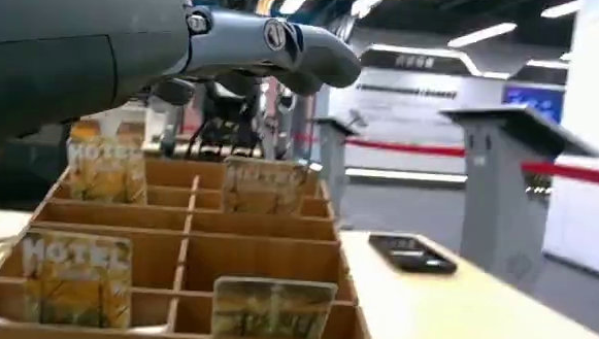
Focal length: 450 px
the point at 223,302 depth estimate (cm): 17.8
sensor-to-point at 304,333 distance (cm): 19.5
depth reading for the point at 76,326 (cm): 19.7
